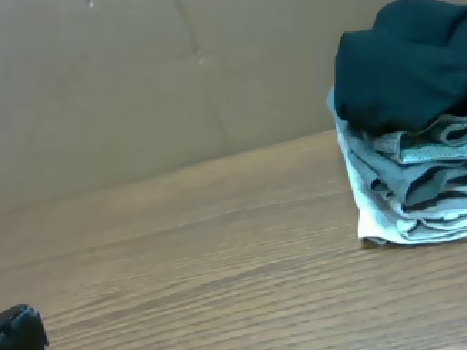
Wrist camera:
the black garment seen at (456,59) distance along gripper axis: 11 inches
